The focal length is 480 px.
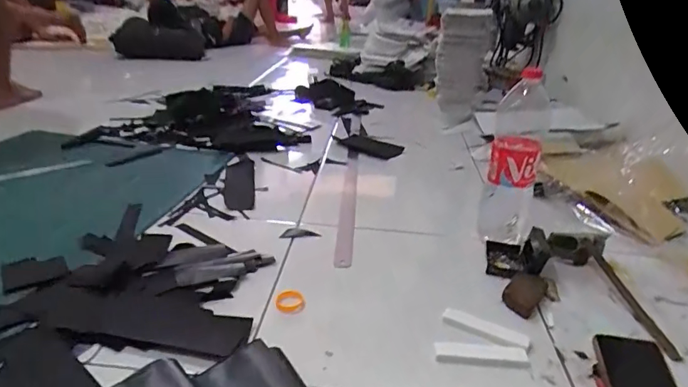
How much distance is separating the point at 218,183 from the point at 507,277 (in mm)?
655

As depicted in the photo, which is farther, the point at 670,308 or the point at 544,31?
the point at 544,31

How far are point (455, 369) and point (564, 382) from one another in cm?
13.2

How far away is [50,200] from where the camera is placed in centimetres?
106.9

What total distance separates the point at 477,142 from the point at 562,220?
1.539ft

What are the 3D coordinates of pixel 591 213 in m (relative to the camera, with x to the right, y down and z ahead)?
(0.518, 0.041, 1.004)

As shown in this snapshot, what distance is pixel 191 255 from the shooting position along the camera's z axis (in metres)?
0.784

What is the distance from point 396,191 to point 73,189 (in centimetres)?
83.9

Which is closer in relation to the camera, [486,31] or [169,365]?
[169,365]

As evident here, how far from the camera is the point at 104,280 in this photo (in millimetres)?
713

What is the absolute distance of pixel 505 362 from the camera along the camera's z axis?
2.002 ft

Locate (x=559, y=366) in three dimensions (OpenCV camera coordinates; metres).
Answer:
(0.275, 0.222, 0.615)

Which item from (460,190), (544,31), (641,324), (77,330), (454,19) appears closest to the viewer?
(77,330)

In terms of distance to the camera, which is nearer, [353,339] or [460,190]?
[353,339]

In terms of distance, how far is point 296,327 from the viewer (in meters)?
0.660

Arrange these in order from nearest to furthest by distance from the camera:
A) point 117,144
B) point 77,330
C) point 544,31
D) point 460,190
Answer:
1. point 77,330
2. point 117,144
3. point 460,190
4. point 544,31

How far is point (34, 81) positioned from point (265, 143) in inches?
66.00

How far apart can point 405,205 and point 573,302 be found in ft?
2.455

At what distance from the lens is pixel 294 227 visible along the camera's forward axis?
93.1 cm

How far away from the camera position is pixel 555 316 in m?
0.708

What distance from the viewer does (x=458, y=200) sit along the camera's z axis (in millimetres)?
1482

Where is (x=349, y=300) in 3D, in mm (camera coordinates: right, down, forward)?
(8, 159, 712)

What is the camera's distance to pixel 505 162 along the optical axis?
32.29 inches
